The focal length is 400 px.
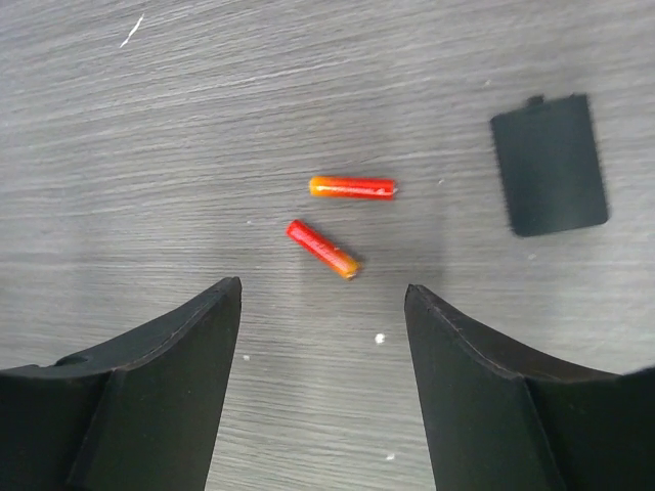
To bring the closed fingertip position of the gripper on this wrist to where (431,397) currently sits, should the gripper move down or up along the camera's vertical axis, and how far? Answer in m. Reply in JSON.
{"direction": "down", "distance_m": 0.026}

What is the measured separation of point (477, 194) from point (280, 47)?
0.426 ft

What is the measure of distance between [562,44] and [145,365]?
0.199 metres

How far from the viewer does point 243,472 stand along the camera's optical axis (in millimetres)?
235

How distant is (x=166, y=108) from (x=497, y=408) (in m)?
0.242

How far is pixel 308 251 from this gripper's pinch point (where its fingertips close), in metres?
0.068

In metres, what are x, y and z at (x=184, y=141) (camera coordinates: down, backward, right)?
(-0.062, -0.239, -0.086)

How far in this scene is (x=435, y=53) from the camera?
189mm

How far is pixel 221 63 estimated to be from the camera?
0.749 ft

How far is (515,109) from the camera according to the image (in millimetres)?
178

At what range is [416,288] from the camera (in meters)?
0.141

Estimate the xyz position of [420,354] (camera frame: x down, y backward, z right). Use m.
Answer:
(0.035, -0.129, 0.029)

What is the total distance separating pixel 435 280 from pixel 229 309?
10.2 cm

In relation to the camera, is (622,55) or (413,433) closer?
(622,55)

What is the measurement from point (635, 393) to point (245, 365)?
0.696ft

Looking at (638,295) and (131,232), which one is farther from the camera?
(131,232)

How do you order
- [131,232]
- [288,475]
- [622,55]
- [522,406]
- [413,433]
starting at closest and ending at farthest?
[522,406]
[622,55]
[413,433]
[288,475]
[131,232]

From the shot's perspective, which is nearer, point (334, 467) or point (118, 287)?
point (334, 467)

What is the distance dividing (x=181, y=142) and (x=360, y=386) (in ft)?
0.570

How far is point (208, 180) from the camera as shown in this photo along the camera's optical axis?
23.4 centimetres

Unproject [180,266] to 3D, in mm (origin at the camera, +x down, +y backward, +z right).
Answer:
(13, -244, -90)

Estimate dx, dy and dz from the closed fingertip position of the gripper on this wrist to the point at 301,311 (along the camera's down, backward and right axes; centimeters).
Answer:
(1.8, -6.8, -1.2)

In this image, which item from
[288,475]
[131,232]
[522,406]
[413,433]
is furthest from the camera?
[131,232]

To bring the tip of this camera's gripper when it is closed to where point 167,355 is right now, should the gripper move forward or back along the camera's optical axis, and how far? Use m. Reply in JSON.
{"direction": "back", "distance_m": 0.065}

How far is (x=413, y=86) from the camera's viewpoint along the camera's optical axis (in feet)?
0.632

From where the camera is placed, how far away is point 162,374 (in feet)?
0.266

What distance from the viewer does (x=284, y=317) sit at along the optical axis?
221mm
